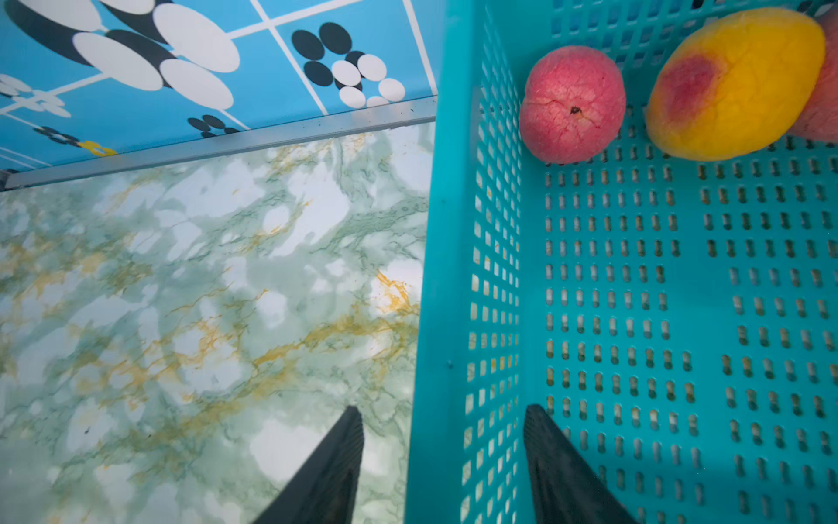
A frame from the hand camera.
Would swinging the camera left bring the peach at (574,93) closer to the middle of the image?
no
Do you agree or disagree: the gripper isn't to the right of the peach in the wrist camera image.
agree
